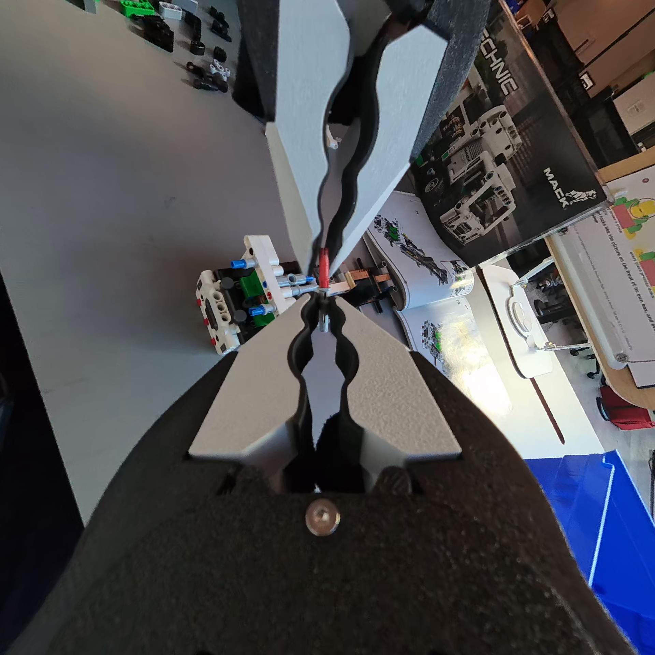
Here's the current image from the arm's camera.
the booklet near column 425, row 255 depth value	0.389 m.
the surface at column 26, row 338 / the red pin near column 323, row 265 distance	0.170 m.
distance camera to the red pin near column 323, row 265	0.136 m.
